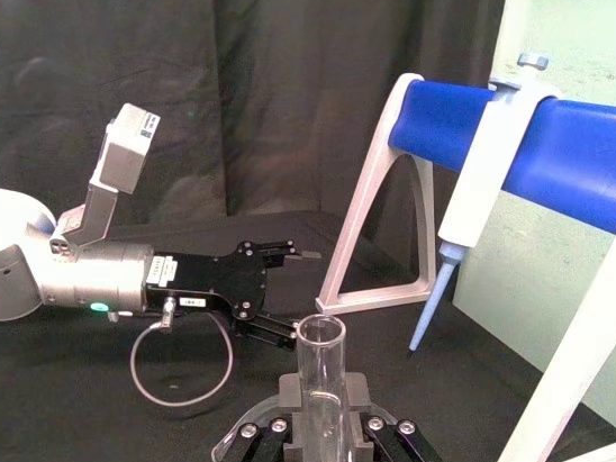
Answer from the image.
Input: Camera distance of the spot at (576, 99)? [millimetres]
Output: Around 706 millimeters.
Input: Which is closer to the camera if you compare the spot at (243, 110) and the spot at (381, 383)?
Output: Closer: the spot at (381, 383)
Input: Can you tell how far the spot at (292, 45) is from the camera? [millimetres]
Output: 749 millimeters, roughly.
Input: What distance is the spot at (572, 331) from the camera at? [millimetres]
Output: About 264 millimeters from the camera.
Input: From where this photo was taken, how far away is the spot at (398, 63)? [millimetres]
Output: It's 805 millimeters away.
